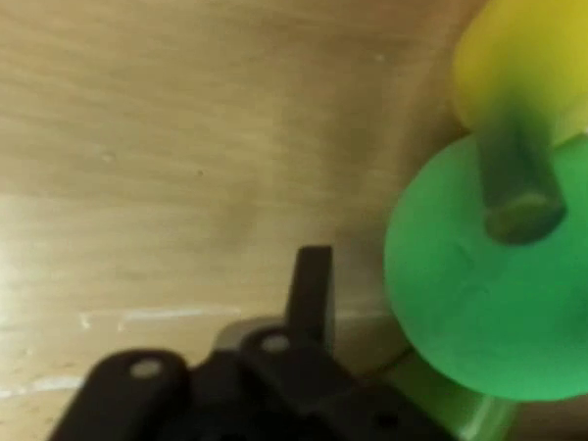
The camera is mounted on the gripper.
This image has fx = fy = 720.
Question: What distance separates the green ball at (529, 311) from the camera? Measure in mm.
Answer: 129 mm from the camera.

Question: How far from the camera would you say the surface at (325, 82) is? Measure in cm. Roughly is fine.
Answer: It's about 15 cm away.

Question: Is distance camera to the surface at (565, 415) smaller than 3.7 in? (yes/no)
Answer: no

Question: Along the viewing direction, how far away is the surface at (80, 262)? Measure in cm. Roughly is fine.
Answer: Somewhere near 17 cm.

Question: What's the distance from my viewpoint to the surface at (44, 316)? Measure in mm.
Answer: Roughly 171 mm.

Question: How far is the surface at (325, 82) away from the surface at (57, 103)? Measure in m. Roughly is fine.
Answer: My estimate is 0.05 m.

